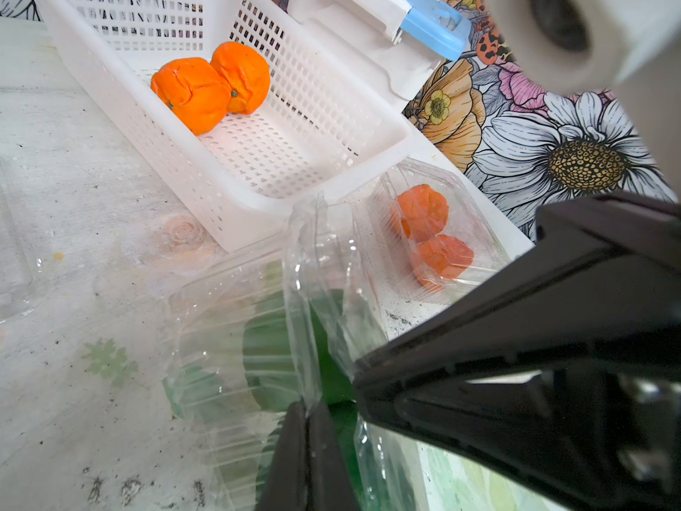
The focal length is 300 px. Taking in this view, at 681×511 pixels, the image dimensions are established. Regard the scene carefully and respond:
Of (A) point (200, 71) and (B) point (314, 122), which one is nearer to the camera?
(A) point (200, 71)

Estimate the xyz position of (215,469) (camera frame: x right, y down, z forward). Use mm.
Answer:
(-74, 117, 171)

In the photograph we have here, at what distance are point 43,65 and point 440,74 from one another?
2.185 ft

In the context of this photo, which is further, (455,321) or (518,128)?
(518,128)

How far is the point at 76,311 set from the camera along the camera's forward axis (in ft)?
0.58

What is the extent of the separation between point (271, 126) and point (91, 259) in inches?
10.50

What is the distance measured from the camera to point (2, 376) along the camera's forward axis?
0.472 feet

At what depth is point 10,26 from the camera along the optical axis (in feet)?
0.89

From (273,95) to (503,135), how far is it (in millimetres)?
466

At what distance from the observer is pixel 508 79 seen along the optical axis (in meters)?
0.59

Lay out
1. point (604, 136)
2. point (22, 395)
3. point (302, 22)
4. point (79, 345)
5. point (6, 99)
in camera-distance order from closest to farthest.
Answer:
point (22, 395), point (79, 345), point (6, 99), point (302, 22), point (604, 136)

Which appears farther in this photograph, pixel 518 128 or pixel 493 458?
pixel 518 128

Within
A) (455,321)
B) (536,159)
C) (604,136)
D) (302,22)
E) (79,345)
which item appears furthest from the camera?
(536,159)

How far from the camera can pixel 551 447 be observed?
9.3 cm

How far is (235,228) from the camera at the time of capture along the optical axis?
0.21 m

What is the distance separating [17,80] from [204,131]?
162 millimetres

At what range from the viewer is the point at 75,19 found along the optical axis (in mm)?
203

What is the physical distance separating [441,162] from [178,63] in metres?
0.48

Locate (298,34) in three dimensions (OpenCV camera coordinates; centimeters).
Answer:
(-5.4, -25.6, 36.5)

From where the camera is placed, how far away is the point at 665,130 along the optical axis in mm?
70

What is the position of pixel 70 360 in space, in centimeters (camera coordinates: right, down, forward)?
(-15.8, 5.8, 16.2)

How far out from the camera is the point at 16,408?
14.1 cm

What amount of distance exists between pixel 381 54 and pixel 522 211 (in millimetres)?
440
